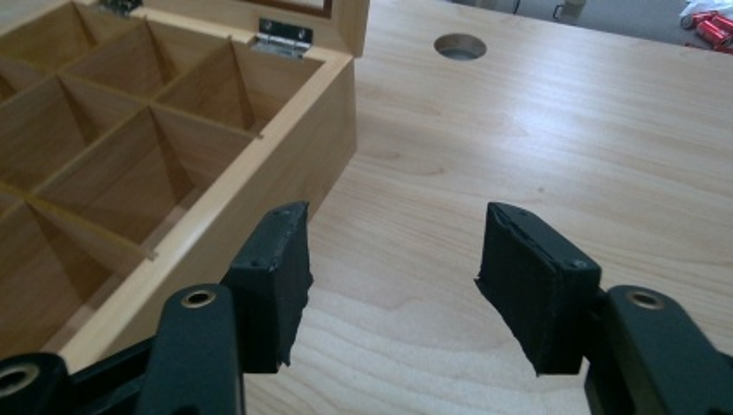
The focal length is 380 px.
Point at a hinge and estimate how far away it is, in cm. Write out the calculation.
Pixel: (284, 38)
Edge pixels: (280, 54), (287, 25)
Span in pixels = √((287 − 280)² + (54 − 25)²) = 30 px
Physical span ≈ 1.9 cm
Depth = focal length × physical span / span in pixels = 380 × 1.9 / 30 = 24.1 cm
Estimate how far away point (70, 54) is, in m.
0.28
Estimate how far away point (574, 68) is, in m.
0.34
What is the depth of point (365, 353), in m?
0.19
